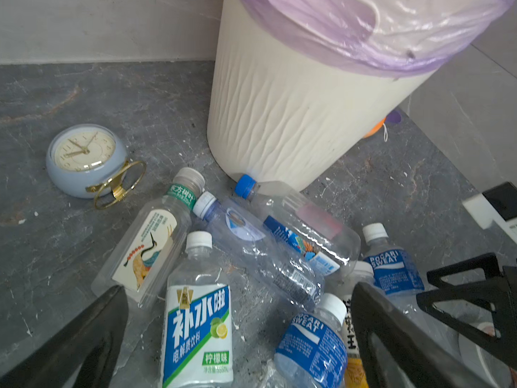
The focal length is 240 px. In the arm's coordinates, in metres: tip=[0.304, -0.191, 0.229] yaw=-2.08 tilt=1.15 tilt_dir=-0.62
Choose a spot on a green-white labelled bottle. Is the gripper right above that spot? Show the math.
Green-white labelled bottle: at (198, 330)
Where the gripper would land: (196, 339)
Error right in the image ~ 0.002 m
Error up in the image ~ 0.006 m
Image right, in the arm's axes = (cos(yaw), sin(yaw)) = (cos(-2.08), sin(-2.08)) = (-0.487, -0.873)
Image up, in the arm's axes = (-sin(yaw), cos(yaw)) = (0.873, -0.487)
Move = error right * image right + error up * image up = 0.002 * (-0.487, -0.873) + 0.006 * (0.873, -0.487) = (0.004, -0.005) m
Goal = tip + move = (0.304, -0.191) + (0.004, -0.005) = (0.308, -0.196) m
Distance to move = sqrt(0.004**2 + (-0.005)**2) = 0.006 m
Lined up (within 0.02 m)? 0.006 < 0.02, so yes
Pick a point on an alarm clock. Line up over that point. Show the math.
Alarm clock: at (85, 161)
Where the gripper would land: (196, 339)
Error right in the image ~ -0.147 m
Error up in the image ~ 0.162 m
Image right, in the arm's axes = (cos(yaw), sin(yaw)) = (cos(-2.08), sin(-2.08)) = (-0.487, -0.873)
Image up, in the arm's axes = (-sin(yaw), cos(yaw)) = (0.873, -0.487)
Move = error right * image right + error up * image up = -0.147 * (-0.487, -0.873) + 0.162 * (0.873, -0.487) = (0.213, 0.049) m
Goal = tip + move = (0.304, -0.191) + (0.213, 0.049) = (0.517, -0.142) m
Distance to move = sqrt(0.213**2 + 0.049**2) = 0.219 m
Already lined up (within 0.02 m)? 0.219 >= 0.02, so no
